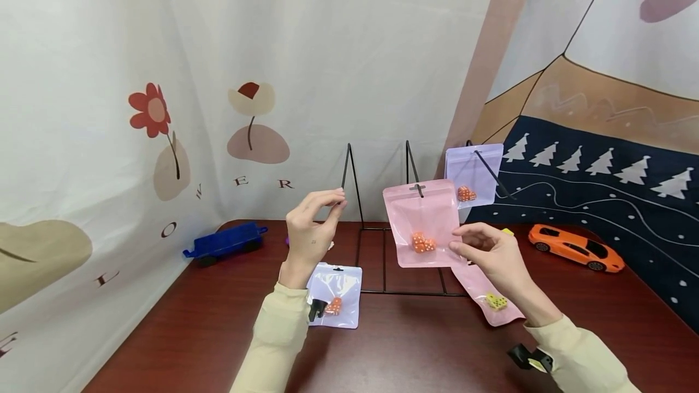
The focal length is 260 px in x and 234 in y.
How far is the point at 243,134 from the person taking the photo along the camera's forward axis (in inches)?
22.56

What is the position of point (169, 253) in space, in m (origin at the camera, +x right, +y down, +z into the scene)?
(-0.400, 0.135, 0.541)

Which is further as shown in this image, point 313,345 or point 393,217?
point 313,345

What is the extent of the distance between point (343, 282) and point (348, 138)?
34.1cm

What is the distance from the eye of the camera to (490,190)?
0.526 metres

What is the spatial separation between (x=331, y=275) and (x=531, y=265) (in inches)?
17.54

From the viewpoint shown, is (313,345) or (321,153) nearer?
(313,345)

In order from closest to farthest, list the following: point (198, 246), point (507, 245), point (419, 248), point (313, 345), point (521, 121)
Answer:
1. point (507, 245)
2. point (419, 248)
3. point (313, 345)
4. point (521, 121)
5. point (198, 246)

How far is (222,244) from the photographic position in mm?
624

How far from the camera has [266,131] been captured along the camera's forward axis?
573 mm

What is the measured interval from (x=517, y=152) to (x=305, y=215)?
49.6 centimetres

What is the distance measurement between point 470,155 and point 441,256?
21.8 cm

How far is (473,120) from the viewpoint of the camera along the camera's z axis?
516 mm

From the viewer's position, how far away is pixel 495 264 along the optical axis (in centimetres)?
34.2

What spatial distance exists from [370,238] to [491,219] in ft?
1.083

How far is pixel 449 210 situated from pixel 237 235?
20.34 inches

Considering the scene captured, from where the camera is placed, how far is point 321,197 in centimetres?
34.7

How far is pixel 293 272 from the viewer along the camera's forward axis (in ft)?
1.163

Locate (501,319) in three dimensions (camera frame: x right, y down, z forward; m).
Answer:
(0.255, 0.245, 0.461)

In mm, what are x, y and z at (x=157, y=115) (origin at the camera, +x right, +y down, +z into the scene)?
(-333, -147, 425)

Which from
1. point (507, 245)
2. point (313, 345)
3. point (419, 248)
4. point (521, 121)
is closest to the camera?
point (507, 245)

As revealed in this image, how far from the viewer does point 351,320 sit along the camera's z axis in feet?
1.562
